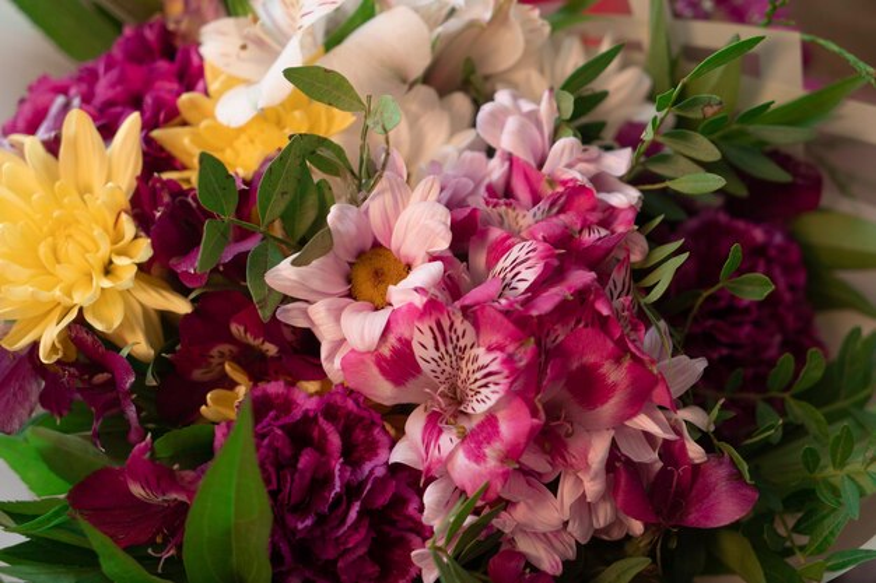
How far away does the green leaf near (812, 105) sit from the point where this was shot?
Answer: Somewhere near 47.4 centimeters.
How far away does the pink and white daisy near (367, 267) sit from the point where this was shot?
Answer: Somewhere near 39.1 centimeters.
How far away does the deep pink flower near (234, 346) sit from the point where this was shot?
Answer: Somewhere near 40.7 centimeters.
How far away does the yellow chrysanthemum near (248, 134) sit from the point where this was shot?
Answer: Somewhere near 43.8 centimeters.
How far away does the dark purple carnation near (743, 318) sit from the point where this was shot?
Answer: Somewhere near 46.2 centimeters.
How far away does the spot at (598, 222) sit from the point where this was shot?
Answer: Somewhere near 39.5 centimeters.
